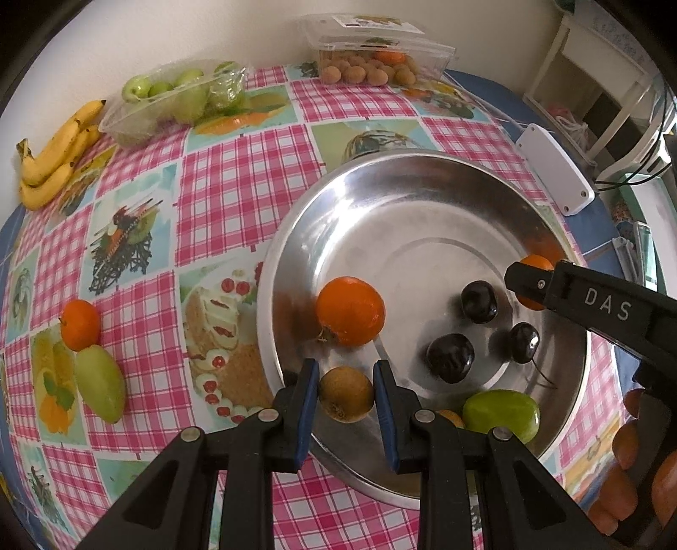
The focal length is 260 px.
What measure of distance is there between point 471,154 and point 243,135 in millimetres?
222

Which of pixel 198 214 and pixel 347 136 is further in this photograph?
pixel 347 136

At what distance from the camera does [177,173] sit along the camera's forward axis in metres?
0.179

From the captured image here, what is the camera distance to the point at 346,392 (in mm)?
100

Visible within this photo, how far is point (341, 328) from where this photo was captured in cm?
12.4

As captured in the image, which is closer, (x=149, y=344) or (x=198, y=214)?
(x=149, y=344)

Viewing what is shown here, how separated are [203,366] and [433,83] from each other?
1.419 ft

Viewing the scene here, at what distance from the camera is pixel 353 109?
214 mm

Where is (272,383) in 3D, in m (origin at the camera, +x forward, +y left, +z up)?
(0.109, 0.031, -0.039)

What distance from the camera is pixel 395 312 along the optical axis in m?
0.156

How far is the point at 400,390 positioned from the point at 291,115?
0.828ft

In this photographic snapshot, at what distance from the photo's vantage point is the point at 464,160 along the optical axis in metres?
0.163

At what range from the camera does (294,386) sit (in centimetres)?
9.3

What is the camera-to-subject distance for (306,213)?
0.455 feet

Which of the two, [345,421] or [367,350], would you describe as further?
[367,350]

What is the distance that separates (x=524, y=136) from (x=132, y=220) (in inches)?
16.85

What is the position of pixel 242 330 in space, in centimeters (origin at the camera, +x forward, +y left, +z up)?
(14.6, 6.0, -1.9)
